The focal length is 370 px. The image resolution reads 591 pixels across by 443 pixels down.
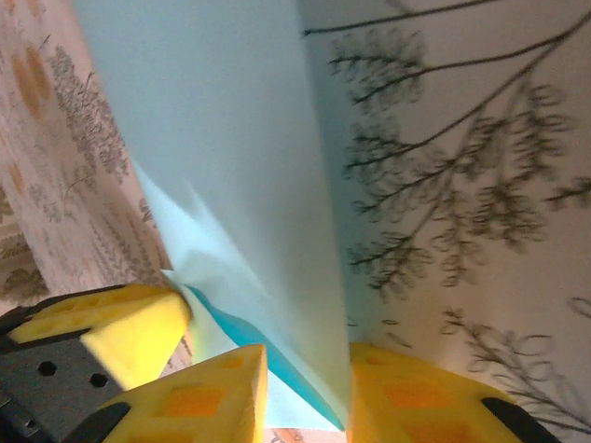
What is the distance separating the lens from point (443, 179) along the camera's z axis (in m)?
0.061

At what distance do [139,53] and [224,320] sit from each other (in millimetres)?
89

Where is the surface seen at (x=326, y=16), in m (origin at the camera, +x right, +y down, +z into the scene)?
(0.006, -0.037, 0.065)

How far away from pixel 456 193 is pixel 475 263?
0.042ft

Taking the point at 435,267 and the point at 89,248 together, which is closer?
the point at 435,267

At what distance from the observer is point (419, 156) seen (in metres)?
0.062

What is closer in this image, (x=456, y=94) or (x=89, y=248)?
(x=456, y=94)

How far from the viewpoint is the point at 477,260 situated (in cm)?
6.1

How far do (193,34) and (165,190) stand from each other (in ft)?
0.176

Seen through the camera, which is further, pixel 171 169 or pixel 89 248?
pixel 89 248

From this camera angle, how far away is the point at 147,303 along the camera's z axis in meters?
0.148

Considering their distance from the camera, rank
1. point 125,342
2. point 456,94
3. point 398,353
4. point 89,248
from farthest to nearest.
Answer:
1. point 89,248
2. point 125,342
3. point 398,353
4. point 456,94

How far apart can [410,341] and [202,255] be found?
7.0cm

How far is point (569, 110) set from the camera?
0.151ft

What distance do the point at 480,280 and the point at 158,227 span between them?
121mm

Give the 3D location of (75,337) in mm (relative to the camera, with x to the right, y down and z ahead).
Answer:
(-78, 41, 128)

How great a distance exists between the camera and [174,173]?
11.4 centimetres

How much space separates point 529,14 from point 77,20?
15.7 cm

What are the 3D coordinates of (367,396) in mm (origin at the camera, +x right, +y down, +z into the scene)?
(13, 31, 64)

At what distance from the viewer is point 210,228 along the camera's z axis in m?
0.109

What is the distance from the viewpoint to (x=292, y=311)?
0.095 meters

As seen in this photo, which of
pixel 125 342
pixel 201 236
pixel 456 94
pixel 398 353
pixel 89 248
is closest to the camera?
pixel 456 94

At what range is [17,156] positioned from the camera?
1.105 ft
